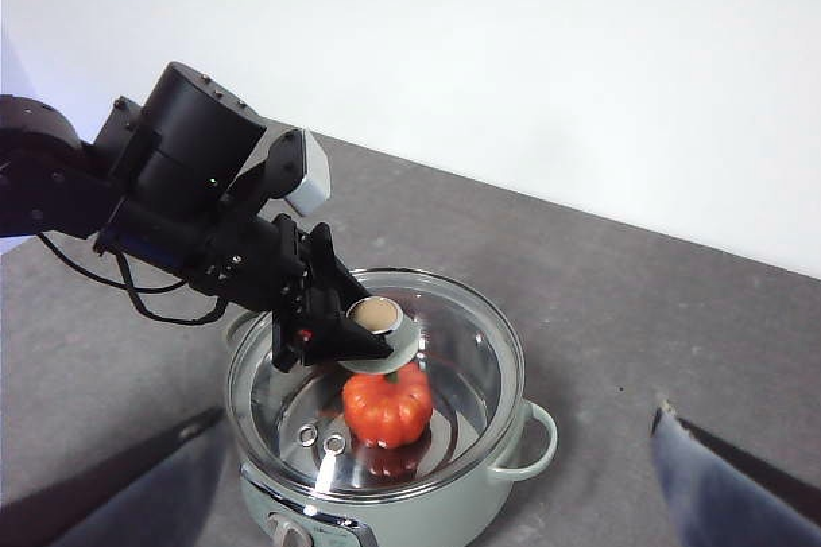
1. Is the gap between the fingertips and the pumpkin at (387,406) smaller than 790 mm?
Yes.
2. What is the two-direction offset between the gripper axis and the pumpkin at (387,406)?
45 mm to the left / 188 mm down.
